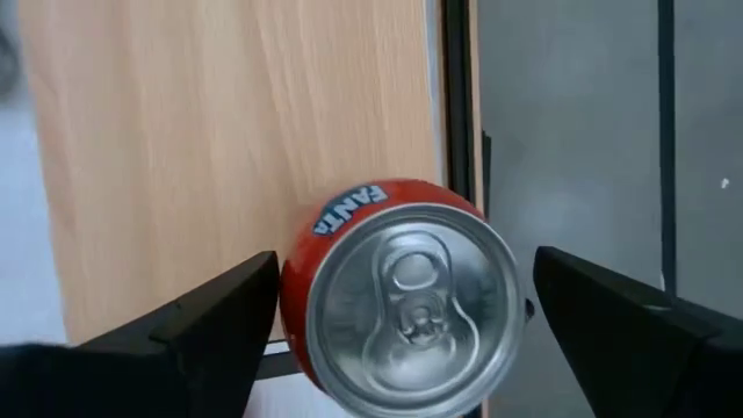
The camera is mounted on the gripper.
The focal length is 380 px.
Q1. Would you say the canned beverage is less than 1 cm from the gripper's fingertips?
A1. no

